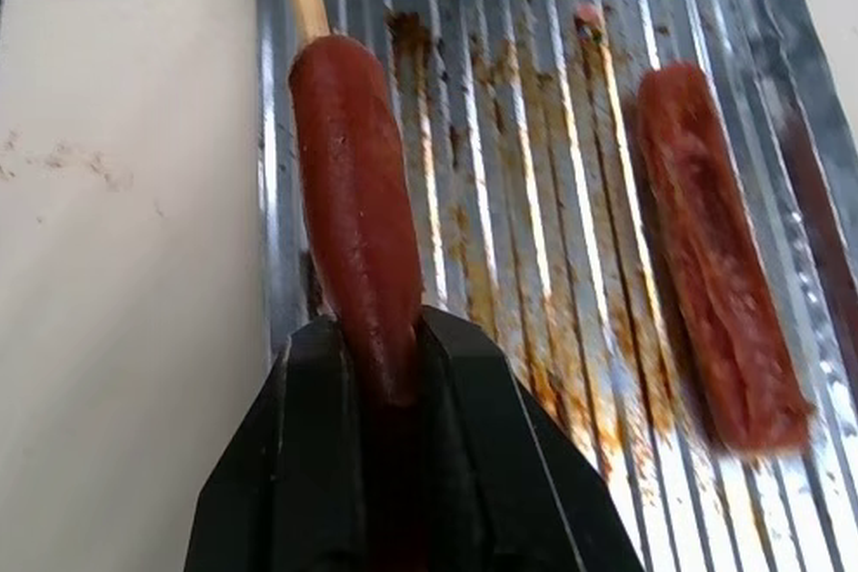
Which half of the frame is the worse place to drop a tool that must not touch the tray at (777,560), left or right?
right

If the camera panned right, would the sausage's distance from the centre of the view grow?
no

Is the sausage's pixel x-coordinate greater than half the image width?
yes

